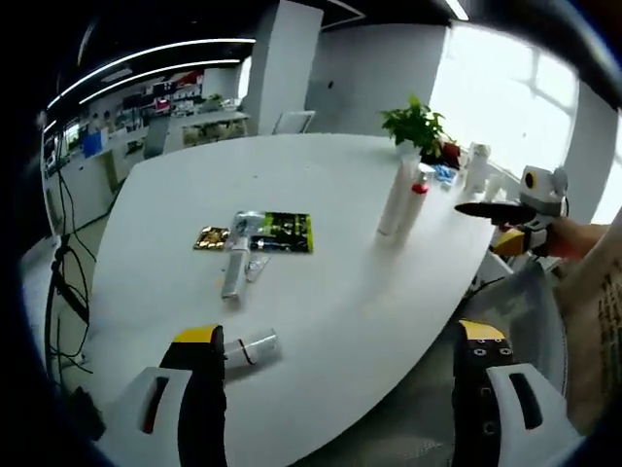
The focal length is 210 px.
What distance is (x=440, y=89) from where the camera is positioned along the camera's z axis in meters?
1.663

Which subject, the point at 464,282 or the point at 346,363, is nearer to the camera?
the point at 346,363

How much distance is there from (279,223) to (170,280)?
236 mm

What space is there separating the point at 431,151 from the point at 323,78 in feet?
9.063

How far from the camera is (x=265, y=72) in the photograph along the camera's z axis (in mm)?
1812

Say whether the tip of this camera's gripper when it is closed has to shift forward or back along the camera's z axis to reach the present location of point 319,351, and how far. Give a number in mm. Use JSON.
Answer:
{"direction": "forward", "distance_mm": 97}

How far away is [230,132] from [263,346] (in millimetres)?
3960

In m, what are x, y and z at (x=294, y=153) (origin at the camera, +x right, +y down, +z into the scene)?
(-0.153, -0.357, 0.797)

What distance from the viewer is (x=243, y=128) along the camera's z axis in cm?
231.7

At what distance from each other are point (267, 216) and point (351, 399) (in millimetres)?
359

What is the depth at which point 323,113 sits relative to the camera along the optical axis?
2.904m

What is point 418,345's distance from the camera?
0.785ft

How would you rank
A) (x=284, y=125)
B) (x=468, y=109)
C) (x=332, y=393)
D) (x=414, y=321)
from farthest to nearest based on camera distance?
(x=468, y=109)
(x=284, y=125)
(x=414, y=321)
(x=332, y=393)

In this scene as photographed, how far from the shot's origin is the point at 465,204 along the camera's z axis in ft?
0.959

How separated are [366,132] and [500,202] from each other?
275.8 cm

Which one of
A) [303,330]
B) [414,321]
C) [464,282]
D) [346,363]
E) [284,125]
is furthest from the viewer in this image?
[284,125]

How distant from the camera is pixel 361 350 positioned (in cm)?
22.9

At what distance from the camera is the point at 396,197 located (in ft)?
1.076

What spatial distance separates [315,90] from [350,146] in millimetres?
2646

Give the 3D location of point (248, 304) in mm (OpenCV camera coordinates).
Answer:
(-114, 88, 255)

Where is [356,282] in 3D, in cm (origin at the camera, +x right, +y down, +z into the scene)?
(3.9, 6.8, 31.8)

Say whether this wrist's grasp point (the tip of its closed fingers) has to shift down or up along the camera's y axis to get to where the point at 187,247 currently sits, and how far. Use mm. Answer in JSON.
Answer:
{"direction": "up", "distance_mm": 35}

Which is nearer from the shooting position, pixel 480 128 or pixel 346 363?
pixel 346 363

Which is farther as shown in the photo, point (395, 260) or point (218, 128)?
point (218, 128)

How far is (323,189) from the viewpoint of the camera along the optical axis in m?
0.555

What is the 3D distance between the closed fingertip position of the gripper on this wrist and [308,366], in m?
0.127

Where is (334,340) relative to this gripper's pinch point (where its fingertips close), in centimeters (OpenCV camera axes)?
(0.7, 7.6, 11.2)
